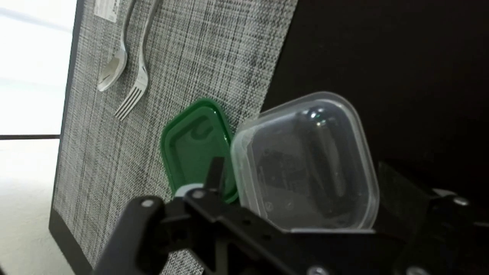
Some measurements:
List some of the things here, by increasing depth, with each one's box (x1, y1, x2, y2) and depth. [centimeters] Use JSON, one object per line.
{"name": "gray woven placemat", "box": [53, 0, 296, 266], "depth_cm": 22.6}
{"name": "green plastic lid", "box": [160, 99, 238, 203], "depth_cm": 24.2}
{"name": "metal fork", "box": [115, 0, 160, 121], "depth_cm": 30.0}
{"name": "metal spoon", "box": [97, 0, 136, 91], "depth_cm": 32.0}

